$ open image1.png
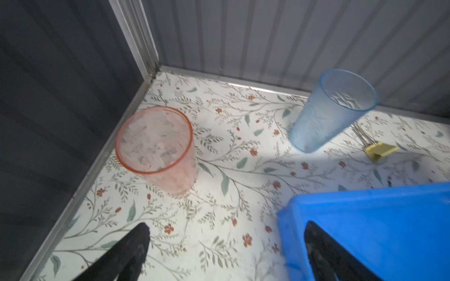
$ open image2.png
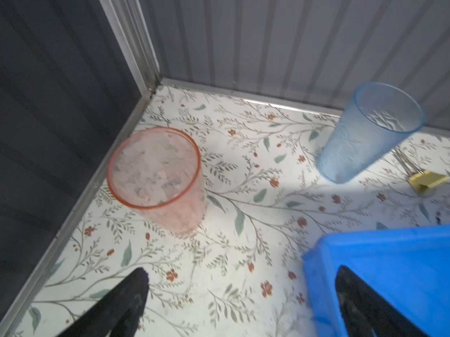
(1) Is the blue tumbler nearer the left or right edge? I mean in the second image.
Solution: right
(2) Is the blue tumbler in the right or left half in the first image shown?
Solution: right
